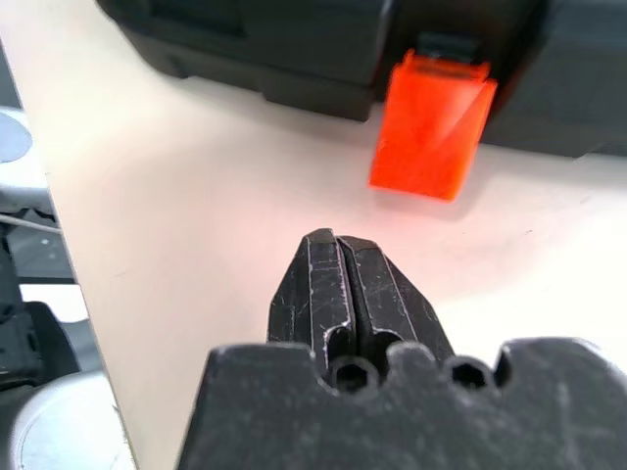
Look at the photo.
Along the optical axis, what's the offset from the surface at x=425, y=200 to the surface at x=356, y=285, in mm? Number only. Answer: -71
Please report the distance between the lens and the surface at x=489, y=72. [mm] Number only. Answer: 119
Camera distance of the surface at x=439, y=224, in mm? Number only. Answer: 139
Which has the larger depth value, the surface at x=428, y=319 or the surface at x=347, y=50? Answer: surface at x=347, y=50
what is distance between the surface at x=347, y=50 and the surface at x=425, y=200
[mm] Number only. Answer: 58
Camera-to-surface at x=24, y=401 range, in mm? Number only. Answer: 229
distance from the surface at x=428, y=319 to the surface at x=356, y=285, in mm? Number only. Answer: 14
